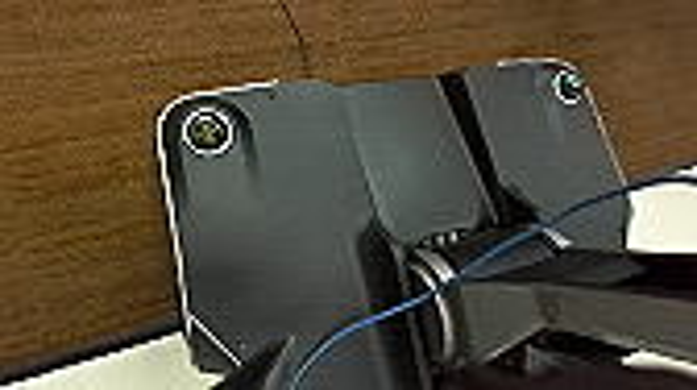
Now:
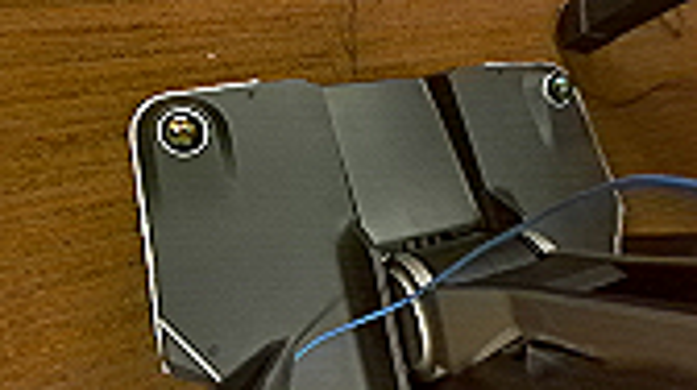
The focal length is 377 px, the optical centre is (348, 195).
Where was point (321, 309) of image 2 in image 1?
[343, 303]
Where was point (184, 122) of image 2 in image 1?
[209, 122]
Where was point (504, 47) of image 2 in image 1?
[512, 46]
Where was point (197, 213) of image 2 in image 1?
[222, 211]
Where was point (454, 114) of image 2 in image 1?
[466, 111]
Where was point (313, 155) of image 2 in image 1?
[332, 154]
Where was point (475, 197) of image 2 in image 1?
[487, 191]
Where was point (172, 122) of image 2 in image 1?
[197, 122]
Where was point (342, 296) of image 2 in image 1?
[363, 291]
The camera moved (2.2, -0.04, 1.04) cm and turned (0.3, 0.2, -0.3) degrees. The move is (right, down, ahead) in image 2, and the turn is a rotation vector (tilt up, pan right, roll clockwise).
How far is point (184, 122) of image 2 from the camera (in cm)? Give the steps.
In image 1: (209, 122)
Lens distortion: small
Without the rotation = (209, 122) rotated by (-0.3, -0.2, 0.3) degrees = (208, 123)
Parallax in x = 208 - 184 = 24 px
Pixels from centre = 208 - 348 = -140 px
Depth = (focal length * move right - pixels from centre * move ahead) / parallax = (377 * 2.2 - (-140) * 1.04) / 24 = (829.4 - (-145.6)) / 24 = 975 / 24 = 40.6 cm
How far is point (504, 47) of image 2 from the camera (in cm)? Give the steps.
In image 1: (512, 46)
Lens distortion: small
Without the rotation = (512, 46) rotated by (-0.3, -0.2, 0.3) degrees = (511, 49)
Parallax in x = 511 - 504 = 7 px, too small to triangulate
Depth ≈ 88.1 cm
